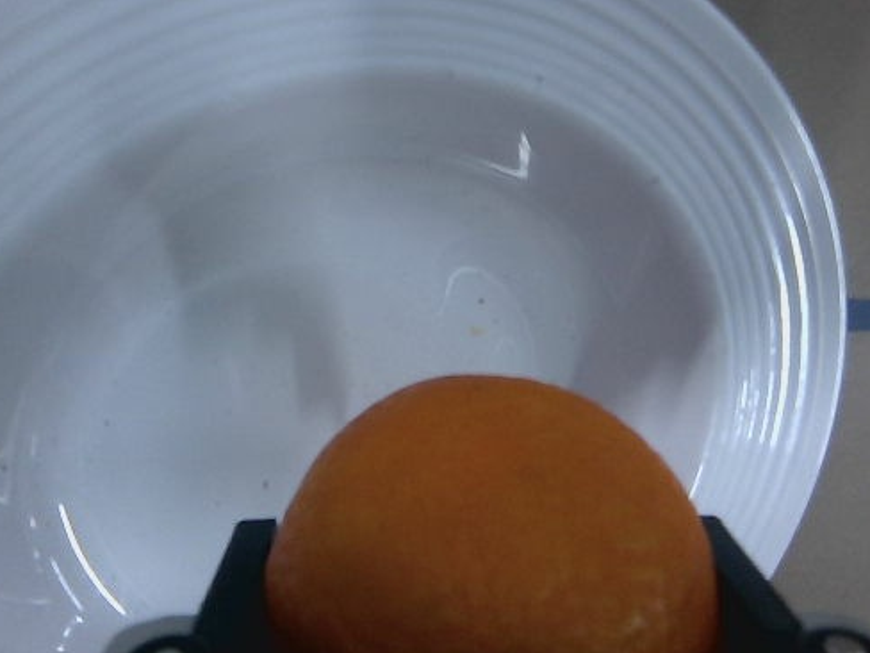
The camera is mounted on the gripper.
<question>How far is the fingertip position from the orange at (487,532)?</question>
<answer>4.4 cm.</answer>
